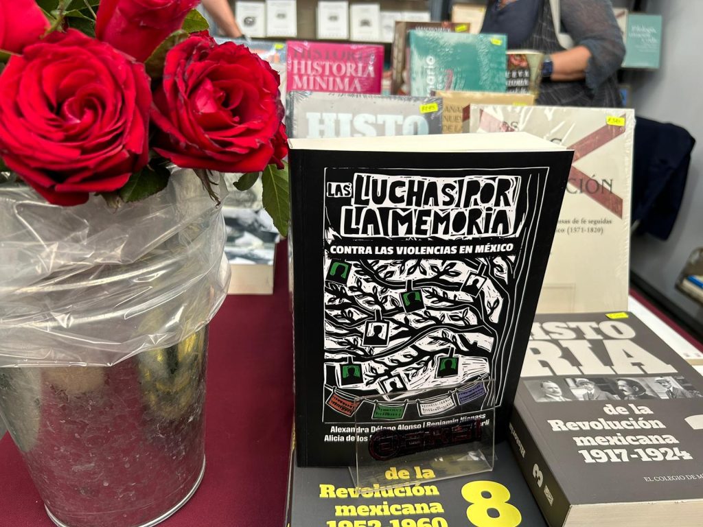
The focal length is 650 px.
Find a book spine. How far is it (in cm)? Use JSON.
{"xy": [297, 302], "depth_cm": 44.0}
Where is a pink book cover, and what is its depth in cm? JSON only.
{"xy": [334, 67], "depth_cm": 88.1}
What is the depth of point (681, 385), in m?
0.529
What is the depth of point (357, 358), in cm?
46.1
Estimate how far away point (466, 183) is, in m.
0.421
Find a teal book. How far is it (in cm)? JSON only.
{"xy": [456, 62], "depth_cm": 84.4}
